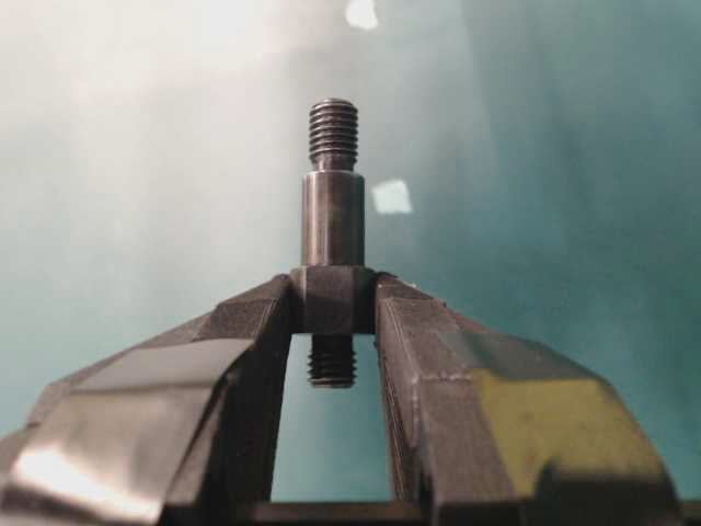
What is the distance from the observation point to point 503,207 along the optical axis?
228mm

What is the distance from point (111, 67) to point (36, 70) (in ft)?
0.10

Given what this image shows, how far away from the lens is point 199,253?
9.41 inches

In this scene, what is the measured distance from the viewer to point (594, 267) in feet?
0.72

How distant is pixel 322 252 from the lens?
154 mm

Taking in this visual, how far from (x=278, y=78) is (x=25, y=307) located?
0.12 m

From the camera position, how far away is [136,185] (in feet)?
0.83

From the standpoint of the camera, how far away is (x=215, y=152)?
251mm

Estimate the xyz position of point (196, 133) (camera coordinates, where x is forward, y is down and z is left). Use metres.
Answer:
(0.255, -0.050, 0.053)

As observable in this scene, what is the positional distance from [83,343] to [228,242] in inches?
2.28

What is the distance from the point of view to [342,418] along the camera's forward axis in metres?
0.22

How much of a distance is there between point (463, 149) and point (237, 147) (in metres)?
0.08

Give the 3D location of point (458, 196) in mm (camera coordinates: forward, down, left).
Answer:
(231, -25, -36)

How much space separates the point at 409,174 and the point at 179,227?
80mm

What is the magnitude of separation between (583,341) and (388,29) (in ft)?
0.42

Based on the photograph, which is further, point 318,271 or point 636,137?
point 636,137

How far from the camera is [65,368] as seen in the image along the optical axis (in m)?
0.23

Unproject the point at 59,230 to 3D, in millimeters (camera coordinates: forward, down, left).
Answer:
(254, -15, 102)

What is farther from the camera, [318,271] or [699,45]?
[699,45]

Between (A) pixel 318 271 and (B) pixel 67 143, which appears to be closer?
(A) pixel 318 271

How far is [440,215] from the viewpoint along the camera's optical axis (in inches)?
9.05
